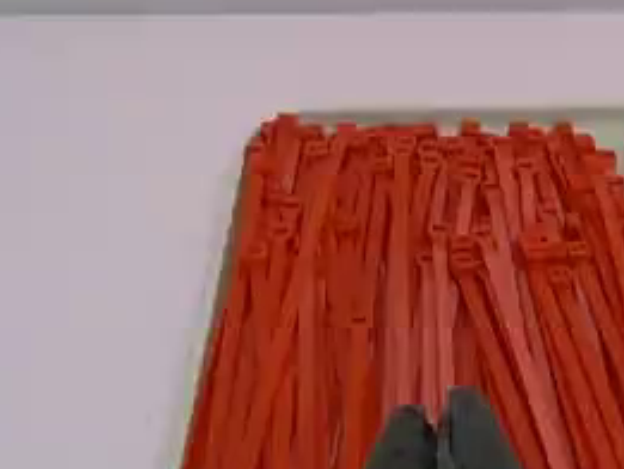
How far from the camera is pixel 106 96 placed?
49.2 centimetres

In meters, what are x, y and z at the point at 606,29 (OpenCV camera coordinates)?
(0.172, -0.119, 0.522)

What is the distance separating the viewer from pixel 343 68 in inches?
19.74

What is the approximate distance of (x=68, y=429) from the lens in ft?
1.094

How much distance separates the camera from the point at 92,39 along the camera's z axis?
54.2cm

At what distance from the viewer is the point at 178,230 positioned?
0.407 meters

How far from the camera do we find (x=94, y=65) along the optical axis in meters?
0.517

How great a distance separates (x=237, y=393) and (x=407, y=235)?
0.095 m

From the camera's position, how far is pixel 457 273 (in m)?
0.360

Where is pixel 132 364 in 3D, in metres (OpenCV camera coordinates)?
(-0.062, 0.045, 0.352)

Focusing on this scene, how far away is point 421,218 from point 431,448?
0.308 m

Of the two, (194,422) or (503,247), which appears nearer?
(194,422)

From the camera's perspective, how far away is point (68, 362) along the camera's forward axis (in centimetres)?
35.6

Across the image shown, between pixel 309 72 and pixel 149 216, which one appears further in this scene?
pixel 309 72

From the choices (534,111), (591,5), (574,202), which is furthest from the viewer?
(591,5)

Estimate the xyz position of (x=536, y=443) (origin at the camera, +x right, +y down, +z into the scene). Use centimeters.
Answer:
(7.3, 6.7, 30.4)

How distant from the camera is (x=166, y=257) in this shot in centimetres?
39.6

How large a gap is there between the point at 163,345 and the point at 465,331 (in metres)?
0.110

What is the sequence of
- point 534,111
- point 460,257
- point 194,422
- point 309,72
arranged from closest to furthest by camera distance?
1. point 194,422
2. point 460,257
3. point 534,111
4. point 309,72

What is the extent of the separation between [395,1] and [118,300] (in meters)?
0.286

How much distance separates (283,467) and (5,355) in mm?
119

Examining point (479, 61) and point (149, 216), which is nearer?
point (149, 216)

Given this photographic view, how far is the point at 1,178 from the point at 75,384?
0.136 m
